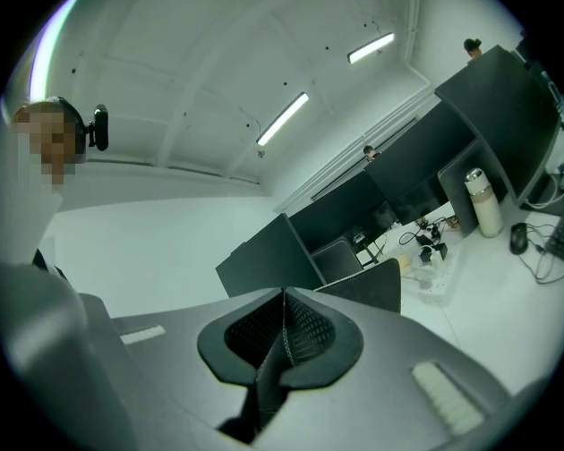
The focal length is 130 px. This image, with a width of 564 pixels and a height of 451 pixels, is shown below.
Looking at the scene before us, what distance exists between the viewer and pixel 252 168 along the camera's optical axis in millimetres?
3539

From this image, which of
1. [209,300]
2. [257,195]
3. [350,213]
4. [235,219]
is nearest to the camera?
[350,213]

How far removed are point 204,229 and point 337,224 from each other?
195.1 cm

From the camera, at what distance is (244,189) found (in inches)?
131.31

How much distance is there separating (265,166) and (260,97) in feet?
6.33

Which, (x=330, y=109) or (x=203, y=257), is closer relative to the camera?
(x=203, y=257)

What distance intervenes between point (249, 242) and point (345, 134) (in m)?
3.37

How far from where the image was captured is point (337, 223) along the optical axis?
69.8 centimetres

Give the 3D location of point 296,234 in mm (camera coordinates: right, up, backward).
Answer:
(41, -26, -367)

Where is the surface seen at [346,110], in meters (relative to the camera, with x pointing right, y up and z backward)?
(1.531, 2.711, -2.395)

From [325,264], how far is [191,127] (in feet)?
9.23

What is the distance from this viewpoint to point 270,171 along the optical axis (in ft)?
12.34

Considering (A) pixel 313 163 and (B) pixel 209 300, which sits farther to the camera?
(A) pixel 313 163

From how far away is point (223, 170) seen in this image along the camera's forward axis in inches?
121.01

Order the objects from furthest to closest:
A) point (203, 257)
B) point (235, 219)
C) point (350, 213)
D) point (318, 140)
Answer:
point (318, 140) > point (235, 219) > point (203, 257) > point (350, 213)

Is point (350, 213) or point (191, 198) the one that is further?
point (191, 198)

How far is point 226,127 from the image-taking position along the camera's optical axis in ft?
7.03

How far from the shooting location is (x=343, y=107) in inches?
95.03

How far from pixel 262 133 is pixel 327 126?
1747 millimetres

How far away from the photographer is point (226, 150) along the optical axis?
264.4 cm

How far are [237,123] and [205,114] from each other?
0.66 meters

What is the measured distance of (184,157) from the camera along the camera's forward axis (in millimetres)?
2188

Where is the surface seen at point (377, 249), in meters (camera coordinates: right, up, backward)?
(0.591, -0.150, -0.728)
